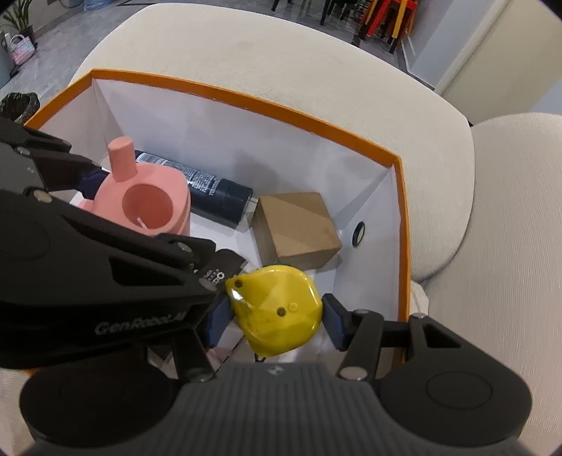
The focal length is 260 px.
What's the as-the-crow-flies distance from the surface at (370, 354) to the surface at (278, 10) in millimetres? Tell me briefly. Approximately 2108 millimeters.
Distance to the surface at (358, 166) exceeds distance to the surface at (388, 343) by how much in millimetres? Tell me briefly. About 104 millimeters further away.
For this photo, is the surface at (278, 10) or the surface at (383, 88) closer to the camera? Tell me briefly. The surface at (383, 88) sits closer.
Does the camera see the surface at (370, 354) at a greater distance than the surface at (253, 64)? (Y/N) N.
